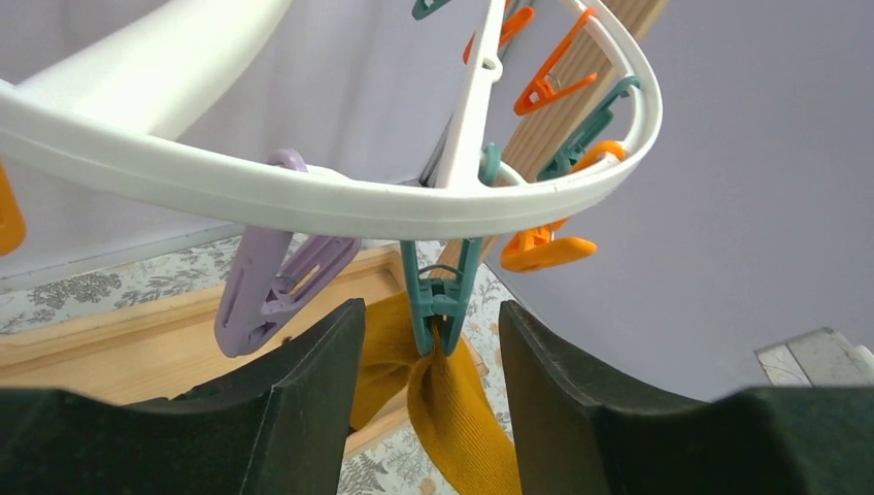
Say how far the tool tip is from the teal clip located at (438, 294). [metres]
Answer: 0.005 m
